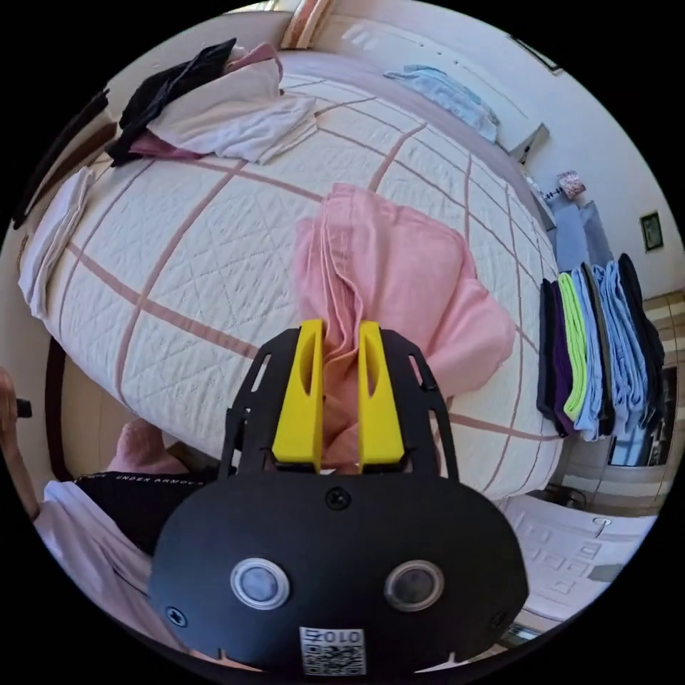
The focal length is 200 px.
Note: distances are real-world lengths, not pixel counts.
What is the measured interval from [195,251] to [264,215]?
0.272 feet

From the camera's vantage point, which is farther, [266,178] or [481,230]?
[481,230]

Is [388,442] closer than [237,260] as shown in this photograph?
Yes

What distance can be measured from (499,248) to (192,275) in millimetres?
535

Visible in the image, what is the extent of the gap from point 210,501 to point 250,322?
0.153m

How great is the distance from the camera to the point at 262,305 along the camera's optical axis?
174 mm

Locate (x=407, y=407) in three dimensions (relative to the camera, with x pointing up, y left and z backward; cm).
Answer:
(-2.2, -2.5, -7.4)

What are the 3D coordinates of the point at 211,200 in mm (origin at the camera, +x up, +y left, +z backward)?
(174, 153, -164)

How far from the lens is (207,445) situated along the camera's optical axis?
147 mm

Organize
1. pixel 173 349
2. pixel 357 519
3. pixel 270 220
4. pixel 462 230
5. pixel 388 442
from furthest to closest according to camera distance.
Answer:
pixel 462 230 → pixel 270 220 → pixel 173 349 → pixel 388 442 → pixel 357 519

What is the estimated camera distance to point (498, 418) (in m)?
0.262

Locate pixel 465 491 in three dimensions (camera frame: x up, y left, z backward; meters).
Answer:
(-0.042, -0.037, -0.044)

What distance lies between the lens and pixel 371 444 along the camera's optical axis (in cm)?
6.3

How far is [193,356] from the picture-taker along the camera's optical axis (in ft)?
0.495

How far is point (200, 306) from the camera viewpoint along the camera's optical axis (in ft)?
0.513

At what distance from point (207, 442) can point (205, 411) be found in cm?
3.0

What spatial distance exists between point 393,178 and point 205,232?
288 mm

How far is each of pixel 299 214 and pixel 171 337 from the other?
184 millimetres

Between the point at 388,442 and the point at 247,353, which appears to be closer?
the point at 388,442

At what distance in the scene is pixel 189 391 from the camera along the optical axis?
5.79 inches

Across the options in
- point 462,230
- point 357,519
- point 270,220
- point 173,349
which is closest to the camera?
point 357,519

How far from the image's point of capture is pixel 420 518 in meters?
0.039

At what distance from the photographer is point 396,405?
0.074m
